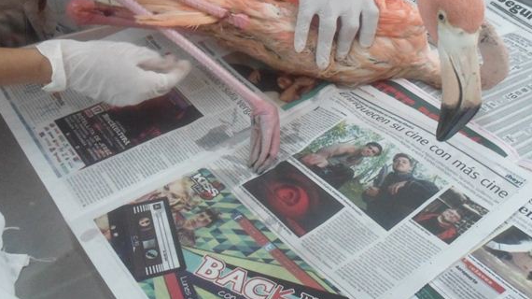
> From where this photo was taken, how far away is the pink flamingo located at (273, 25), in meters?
0.955
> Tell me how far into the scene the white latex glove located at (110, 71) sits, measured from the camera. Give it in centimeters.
86.8
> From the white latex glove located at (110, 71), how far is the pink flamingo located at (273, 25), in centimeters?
21.6
